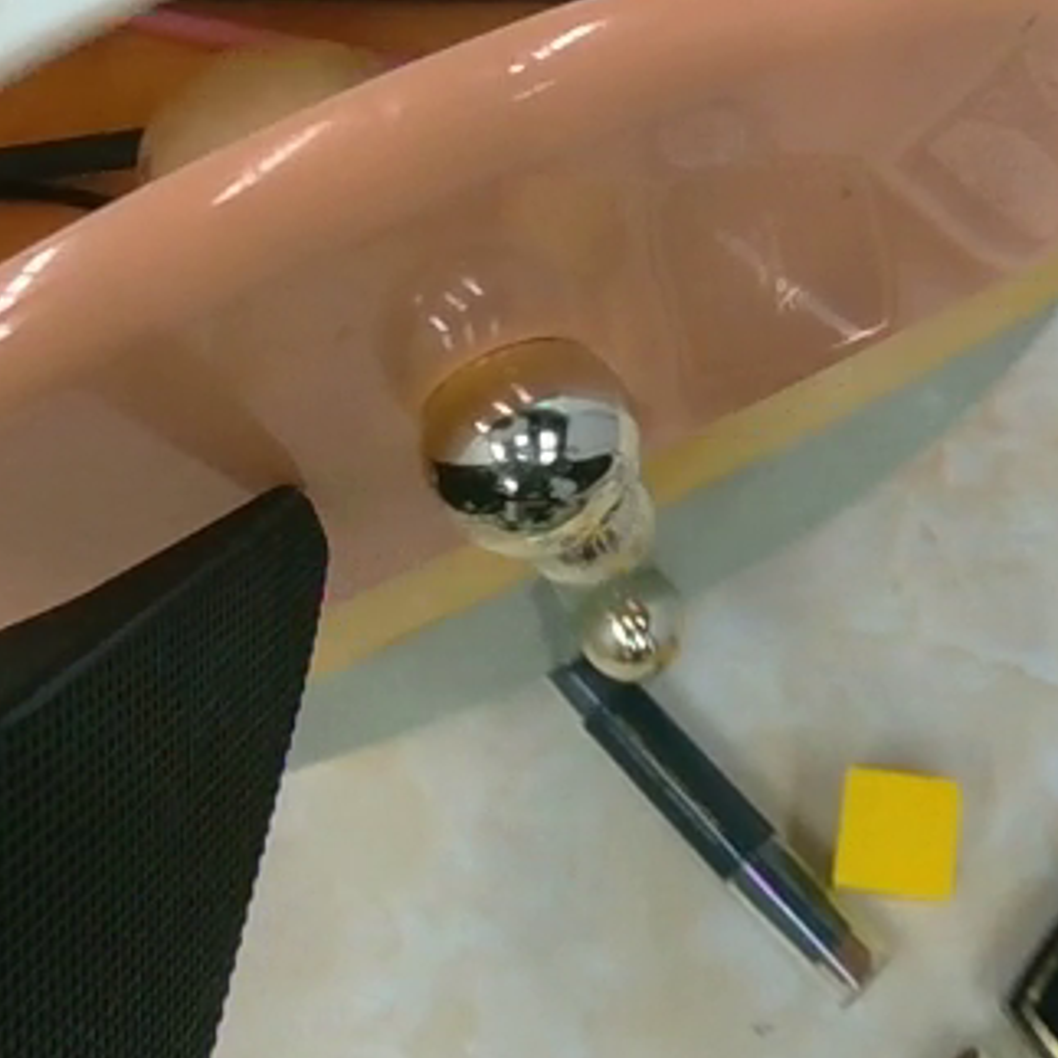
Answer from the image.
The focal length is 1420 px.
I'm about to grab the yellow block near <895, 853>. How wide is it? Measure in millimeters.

roughly 25 mm

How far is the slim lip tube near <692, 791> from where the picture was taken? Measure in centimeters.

The depth is 32.1 cm.

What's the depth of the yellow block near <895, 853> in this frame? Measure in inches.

Its depth is about 12.0 in.

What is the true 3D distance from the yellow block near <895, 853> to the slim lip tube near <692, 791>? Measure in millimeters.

Somewhere around 48 mm.

